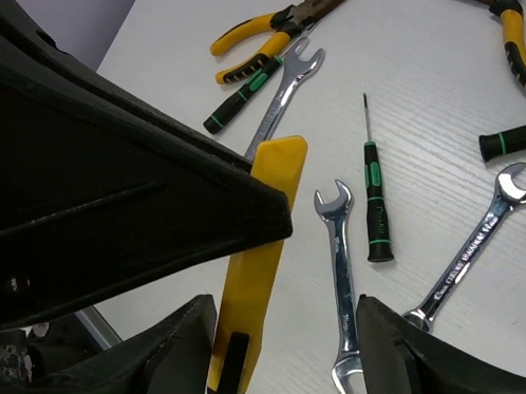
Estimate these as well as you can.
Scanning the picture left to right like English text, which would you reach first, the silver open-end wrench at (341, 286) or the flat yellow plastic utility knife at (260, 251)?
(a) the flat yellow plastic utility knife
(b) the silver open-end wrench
(a) the flat yellow plastic utility knife
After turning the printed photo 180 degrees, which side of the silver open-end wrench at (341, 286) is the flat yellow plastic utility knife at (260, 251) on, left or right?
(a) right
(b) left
(a) right
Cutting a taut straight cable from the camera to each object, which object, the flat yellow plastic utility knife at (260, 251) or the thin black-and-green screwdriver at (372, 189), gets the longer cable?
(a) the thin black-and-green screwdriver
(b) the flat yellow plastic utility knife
(a) the thin black-and-green screwdriver
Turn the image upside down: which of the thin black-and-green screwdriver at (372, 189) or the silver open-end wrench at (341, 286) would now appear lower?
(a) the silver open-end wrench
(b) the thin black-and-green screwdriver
(b) the thin black-and-green screwdriver
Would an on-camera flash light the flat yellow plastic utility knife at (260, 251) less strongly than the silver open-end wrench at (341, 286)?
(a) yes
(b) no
(b) no
